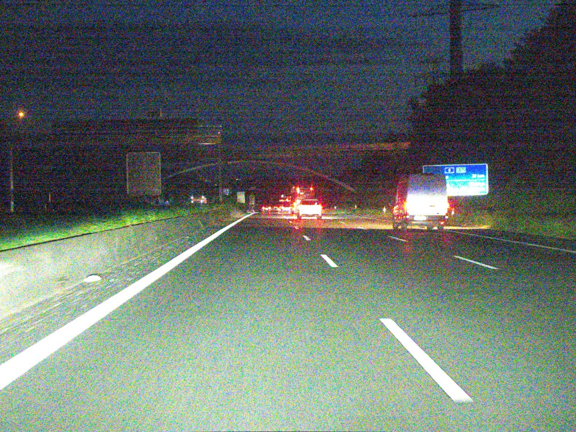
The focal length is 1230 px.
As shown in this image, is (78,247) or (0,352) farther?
(78,247)

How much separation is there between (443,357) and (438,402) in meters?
2.72

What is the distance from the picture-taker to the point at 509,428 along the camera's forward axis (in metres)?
8.22

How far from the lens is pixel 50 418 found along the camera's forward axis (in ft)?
27.8

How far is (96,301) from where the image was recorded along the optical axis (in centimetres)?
1789

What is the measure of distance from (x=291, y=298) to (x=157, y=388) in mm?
8846

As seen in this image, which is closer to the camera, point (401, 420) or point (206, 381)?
point (401, 420)

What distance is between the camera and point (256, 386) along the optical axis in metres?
9.95

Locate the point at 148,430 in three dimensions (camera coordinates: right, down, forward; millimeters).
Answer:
(-919, 1396, 8104)

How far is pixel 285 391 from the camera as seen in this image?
9733 mm

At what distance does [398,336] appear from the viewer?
13705 mm

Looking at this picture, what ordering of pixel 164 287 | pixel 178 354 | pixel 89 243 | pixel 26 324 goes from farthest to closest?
pixel 89 243, pixel 164 287, pixel 26 324, pixel 178 354

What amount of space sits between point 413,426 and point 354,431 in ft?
1.48

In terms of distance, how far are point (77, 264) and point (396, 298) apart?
18.8ft

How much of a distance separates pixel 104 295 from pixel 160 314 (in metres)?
2.85

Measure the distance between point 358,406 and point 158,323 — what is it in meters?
5.96

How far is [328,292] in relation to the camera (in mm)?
19717

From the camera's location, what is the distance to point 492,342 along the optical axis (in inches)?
517

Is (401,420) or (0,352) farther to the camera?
(0,352)

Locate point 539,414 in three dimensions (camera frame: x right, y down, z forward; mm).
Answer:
(1798, 1409, 8821)

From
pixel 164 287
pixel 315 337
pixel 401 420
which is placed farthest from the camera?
pixel 164 287

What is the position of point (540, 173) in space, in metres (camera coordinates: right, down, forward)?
(16.39, -2.74, 80.07)

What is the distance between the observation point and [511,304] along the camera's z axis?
17887 mm
